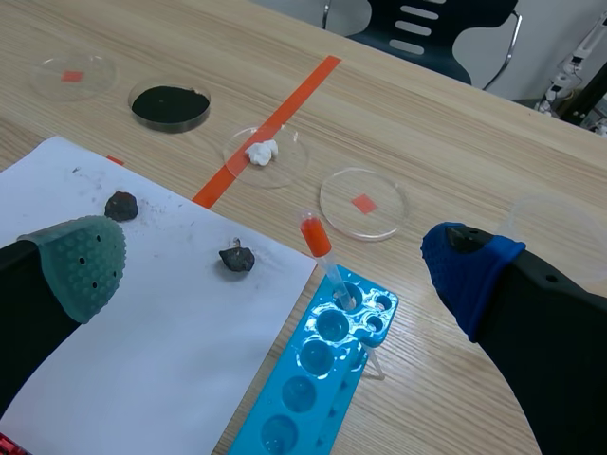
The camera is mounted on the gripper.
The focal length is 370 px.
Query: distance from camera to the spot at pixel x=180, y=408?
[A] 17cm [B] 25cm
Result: B
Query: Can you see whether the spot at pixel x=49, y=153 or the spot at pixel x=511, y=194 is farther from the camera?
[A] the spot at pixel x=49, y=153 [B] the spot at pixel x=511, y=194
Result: B
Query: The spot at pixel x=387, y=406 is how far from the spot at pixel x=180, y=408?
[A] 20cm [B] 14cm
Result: B
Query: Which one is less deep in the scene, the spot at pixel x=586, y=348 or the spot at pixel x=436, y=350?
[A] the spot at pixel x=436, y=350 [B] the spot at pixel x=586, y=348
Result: B
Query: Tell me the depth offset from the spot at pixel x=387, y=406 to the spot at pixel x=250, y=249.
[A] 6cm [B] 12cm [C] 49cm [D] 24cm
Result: A
